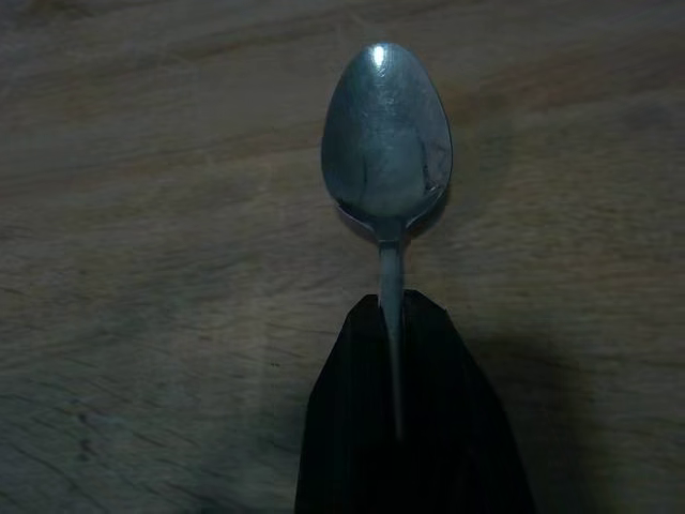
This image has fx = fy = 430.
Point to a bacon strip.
no bacon strip in view
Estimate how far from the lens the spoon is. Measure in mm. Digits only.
118
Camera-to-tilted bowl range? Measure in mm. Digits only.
not in view
